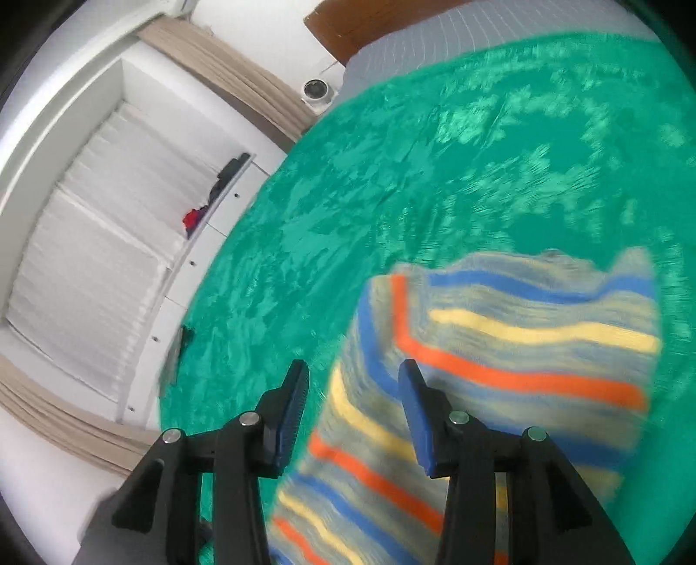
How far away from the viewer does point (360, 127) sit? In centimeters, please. 51.7 cm
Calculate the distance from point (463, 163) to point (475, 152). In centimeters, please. 2.1 cm
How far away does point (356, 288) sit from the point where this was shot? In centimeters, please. 24.5 cm
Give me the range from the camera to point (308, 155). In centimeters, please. 67.2 cm
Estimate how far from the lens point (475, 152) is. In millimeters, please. 229 mm
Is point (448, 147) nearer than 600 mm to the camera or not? Yes
